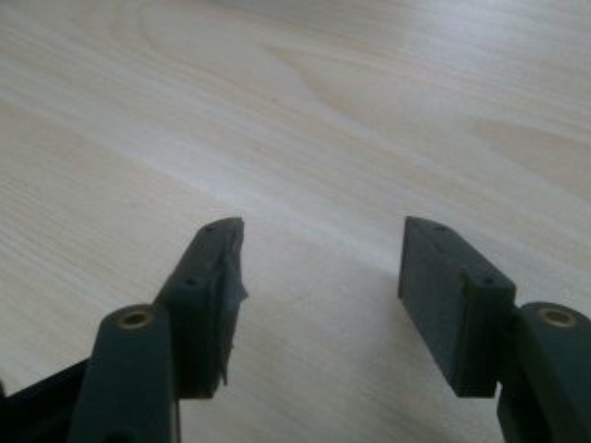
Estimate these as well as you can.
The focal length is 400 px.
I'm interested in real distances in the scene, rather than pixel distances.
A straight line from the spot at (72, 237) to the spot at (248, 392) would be 8 centimeters long.
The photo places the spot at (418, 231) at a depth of 9 centimeters.
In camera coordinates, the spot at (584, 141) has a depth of 14 centimeters.
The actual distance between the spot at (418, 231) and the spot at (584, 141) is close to 9 centimeters.
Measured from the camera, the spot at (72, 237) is 14 centimeters away.
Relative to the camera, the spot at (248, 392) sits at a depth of 12 centimeters.
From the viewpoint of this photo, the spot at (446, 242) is 8 centimeters away.
